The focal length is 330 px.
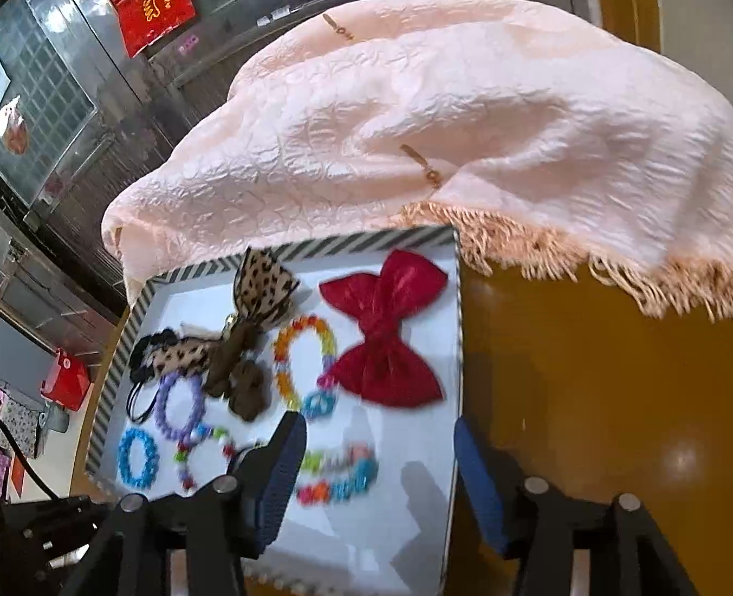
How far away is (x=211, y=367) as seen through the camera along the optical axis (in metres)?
0.229

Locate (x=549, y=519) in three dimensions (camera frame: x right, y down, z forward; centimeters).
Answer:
(4.2, 5.0, 5.5)

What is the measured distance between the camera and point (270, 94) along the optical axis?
1.080 feet

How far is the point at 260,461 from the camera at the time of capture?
8.3 cm

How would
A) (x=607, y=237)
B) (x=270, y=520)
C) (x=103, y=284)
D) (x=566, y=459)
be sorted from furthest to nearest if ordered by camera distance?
1. (x=103, y=284)
2. (x=607, y=237)
3. (x=566, y=459)
4. (x=270, y=520)

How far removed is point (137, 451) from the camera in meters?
0.236

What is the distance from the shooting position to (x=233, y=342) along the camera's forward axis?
227 mm

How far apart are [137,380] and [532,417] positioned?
344 mm

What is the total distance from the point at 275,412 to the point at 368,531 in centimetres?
10.3

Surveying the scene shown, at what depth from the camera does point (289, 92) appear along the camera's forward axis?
318mm

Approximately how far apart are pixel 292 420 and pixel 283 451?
0.017 meters

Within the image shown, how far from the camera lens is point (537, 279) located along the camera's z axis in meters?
0.214

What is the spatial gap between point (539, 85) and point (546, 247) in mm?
119

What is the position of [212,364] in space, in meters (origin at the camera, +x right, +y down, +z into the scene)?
(-0.117, 0.048, 0.228)

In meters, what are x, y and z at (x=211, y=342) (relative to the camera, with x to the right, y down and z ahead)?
(-0.126, 0.033, 0.246)

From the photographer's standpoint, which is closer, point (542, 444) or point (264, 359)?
point (542, 444)

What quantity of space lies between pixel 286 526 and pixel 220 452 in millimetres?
78

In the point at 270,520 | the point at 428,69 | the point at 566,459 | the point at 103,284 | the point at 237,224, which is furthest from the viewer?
the point at 103,284

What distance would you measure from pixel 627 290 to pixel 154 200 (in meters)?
0.456

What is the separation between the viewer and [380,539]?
147 millimetres

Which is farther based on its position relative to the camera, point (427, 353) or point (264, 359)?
point (264, 359)

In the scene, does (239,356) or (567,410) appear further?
(239,356)

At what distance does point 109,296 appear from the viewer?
1.100m
